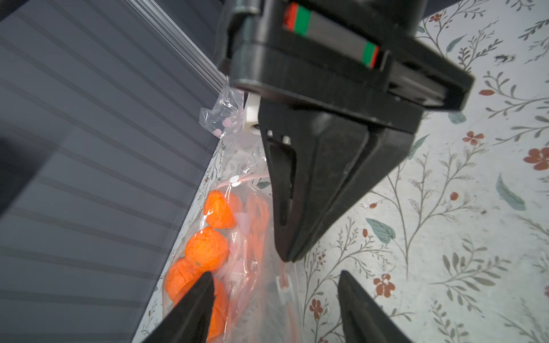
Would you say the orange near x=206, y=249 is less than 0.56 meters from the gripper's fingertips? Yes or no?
Yes
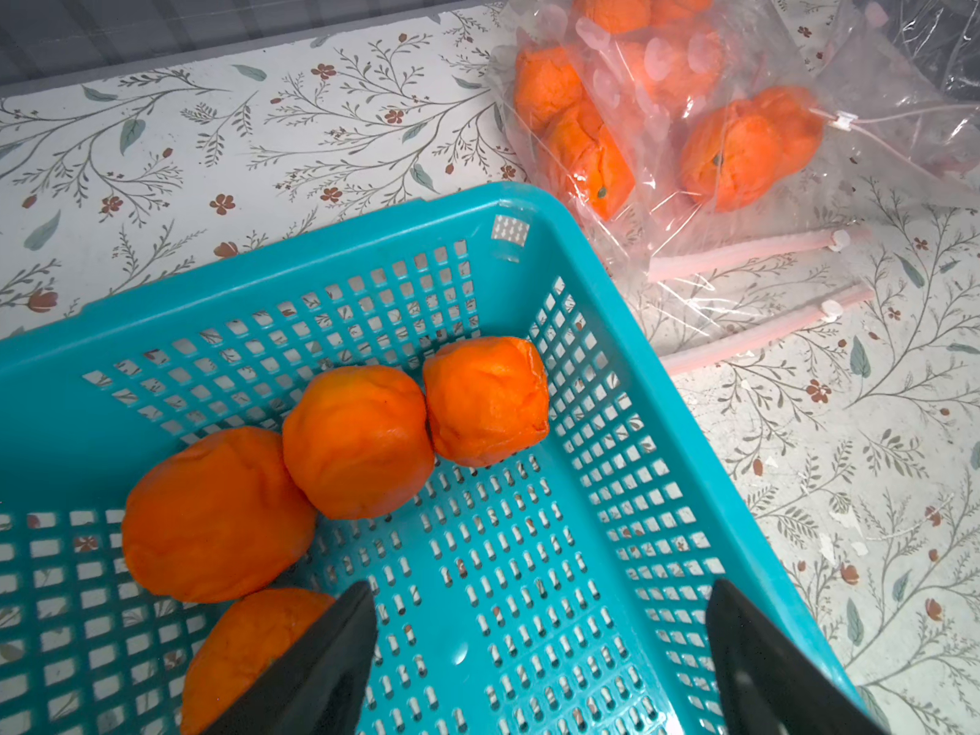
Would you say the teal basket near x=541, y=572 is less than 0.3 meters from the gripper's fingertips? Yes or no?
Yes
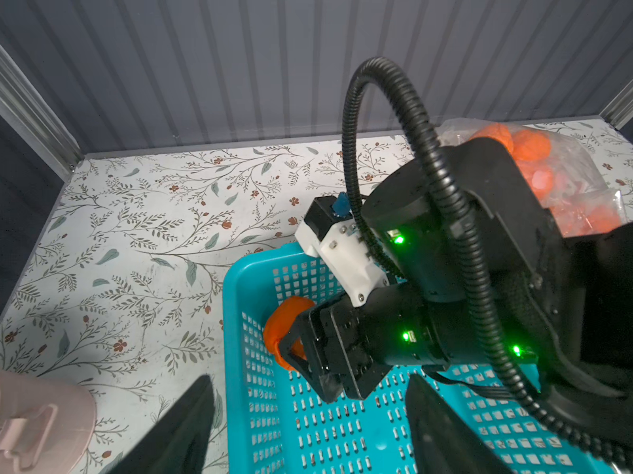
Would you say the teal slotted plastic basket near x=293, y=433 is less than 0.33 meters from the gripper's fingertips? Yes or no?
Yes
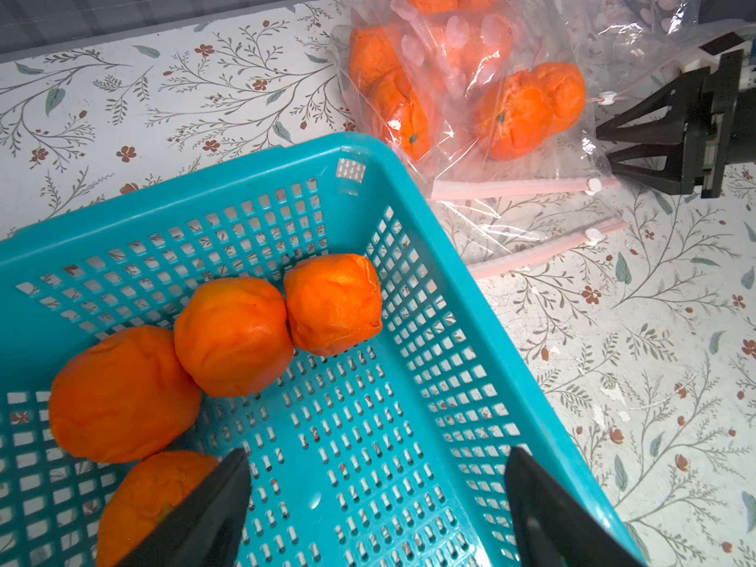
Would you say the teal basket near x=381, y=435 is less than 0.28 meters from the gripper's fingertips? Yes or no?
Yes
